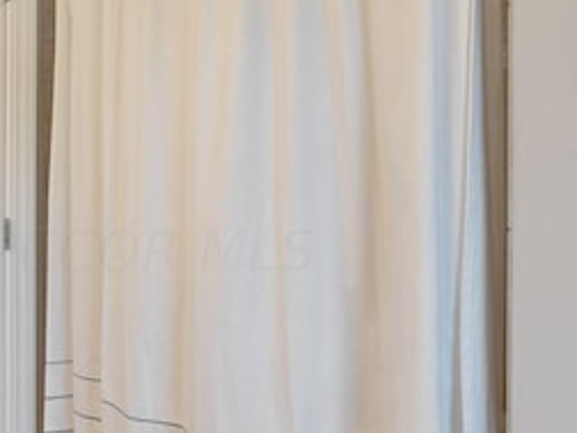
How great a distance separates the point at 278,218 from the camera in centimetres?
106

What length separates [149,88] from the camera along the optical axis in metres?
1.27

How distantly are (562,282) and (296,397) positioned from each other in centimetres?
52

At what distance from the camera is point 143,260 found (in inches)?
49.8

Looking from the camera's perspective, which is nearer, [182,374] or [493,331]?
[493,331]

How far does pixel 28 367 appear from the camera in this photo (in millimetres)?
1743

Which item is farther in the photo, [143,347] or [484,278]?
[143,347]

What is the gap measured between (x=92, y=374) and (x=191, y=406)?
1.43 feet

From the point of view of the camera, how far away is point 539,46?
658 millimetres

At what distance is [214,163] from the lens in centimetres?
113

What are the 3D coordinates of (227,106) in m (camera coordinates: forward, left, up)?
(1.11, 0.12, 0.20)

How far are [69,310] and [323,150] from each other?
0.91 meters

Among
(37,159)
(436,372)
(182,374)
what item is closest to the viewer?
(436,372)

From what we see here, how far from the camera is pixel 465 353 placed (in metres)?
0.88

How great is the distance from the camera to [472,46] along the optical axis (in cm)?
90

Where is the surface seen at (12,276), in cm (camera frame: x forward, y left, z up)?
(173, 86, -19)

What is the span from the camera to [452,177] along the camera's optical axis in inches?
35.5

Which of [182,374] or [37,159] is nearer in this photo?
[182,374]

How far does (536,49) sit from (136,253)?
34.4 inches

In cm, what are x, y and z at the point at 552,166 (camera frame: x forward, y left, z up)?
(64, -24, 5)

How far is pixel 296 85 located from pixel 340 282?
34cm

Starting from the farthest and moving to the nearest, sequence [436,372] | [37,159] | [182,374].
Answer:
[37,159], [182,374], [436,372]

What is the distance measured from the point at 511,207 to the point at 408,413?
357 millimetres
